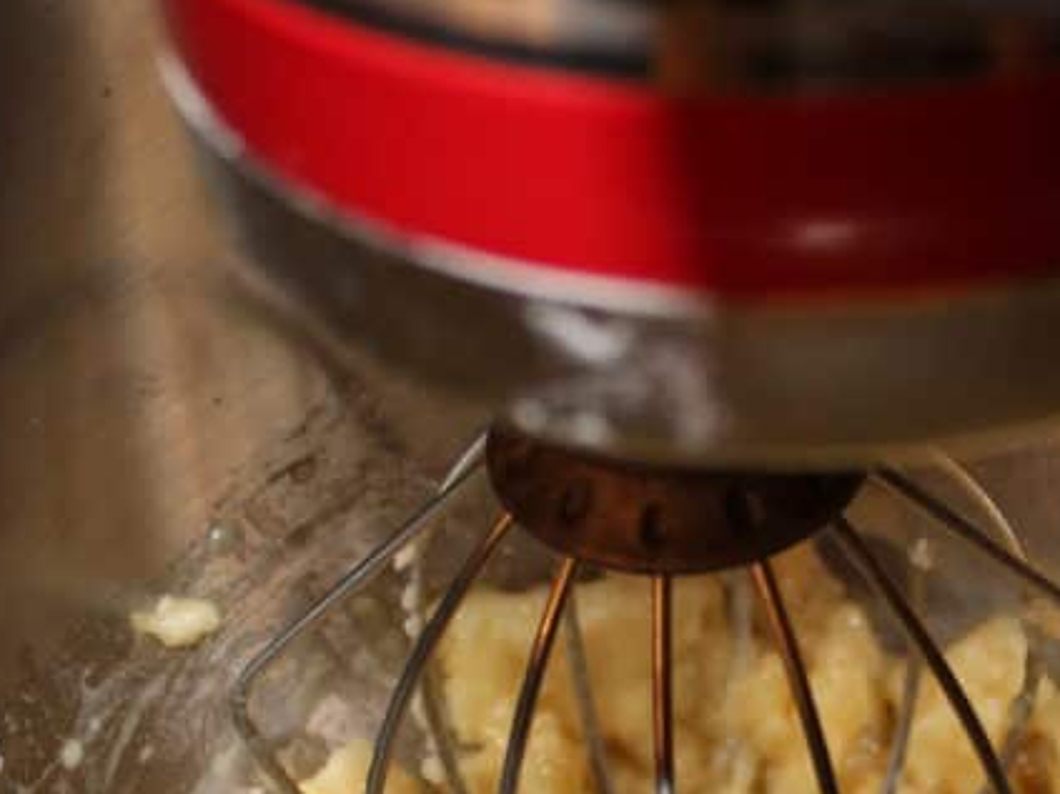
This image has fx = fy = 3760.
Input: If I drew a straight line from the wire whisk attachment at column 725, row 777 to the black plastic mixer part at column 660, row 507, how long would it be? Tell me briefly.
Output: Estimated: 13.2 centimetres.
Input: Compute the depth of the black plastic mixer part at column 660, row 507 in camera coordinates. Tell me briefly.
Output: The camera is 33.9 centimetres from the black plastic mixer part at column 660, row 507.
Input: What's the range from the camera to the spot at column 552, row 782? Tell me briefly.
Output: About 46.1 centimetres from the camera.
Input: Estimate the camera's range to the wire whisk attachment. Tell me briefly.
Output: Depth: 46.9 centimetres.
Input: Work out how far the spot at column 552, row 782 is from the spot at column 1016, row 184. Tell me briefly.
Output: Straight line: 19.1 centimetres.
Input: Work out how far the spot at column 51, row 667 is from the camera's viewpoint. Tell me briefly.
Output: Somewhere near 42.9 centimetres.
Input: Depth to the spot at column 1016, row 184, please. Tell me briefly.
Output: About 28.2 centimetres from the camera.
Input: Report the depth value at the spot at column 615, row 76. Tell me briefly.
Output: 27.6 centimetres from the camera.
